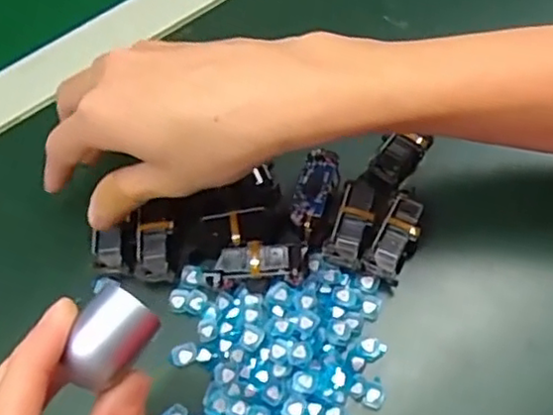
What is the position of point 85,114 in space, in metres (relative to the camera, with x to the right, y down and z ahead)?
(-0.084, -0.041, 0.296)

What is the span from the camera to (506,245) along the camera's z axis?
380mm

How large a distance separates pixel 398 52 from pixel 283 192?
0.110 metres

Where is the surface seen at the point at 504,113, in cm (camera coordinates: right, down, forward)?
(10.0, -4.1, 28.3)

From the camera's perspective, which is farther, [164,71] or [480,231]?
[480,231]

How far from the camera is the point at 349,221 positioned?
13.89 inches

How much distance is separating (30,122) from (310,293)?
211 millimetres

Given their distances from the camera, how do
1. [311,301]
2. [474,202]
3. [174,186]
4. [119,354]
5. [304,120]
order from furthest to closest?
[474,202] > [311,301] > [174,186] > [304,120] > [119,354]

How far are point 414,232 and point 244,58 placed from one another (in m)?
0.131

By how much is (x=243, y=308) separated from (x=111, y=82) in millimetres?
134

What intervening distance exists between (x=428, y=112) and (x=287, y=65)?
0.063 meters

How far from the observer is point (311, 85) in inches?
10.58

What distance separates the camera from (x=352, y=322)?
0.341 metres

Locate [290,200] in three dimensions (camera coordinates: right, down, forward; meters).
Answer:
(0.008, -0.004, 0.362)

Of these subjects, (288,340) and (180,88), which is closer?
(180,88)

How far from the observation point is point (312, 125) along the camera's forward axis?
26.9cm

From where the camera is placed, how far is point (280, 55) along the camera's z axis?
0.919 ft

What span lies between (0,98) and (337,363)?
0.273m

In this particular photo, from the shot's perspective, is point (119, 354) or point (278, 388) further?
point (278, 388)

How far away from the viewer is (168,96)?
10.92 inches

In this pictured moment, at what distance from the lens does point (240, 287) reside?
35.4 cm

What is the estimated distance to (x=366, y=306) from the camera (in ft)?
1.132

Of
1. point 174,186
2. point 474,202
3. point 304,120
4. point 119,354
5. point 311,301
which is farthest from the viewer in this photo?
point 474,202
